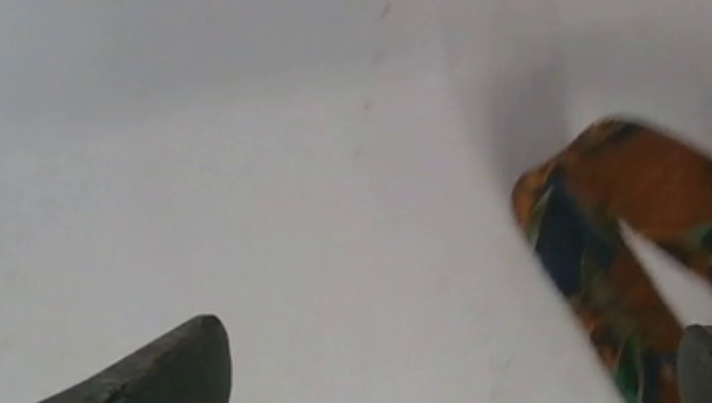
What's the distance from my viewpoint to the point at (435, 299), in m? 0.271 meters
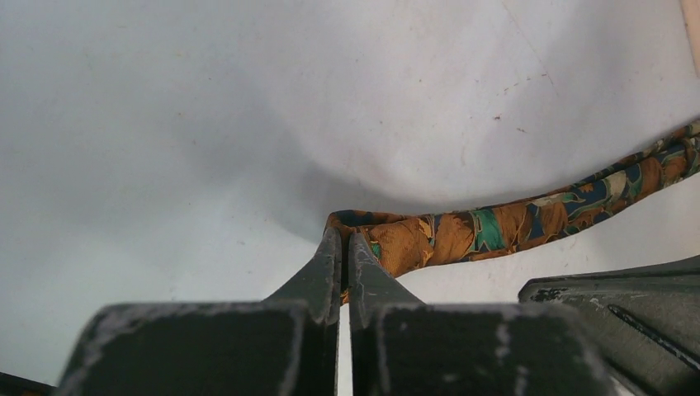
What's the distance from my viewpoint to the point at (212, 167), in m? 0.157 meters
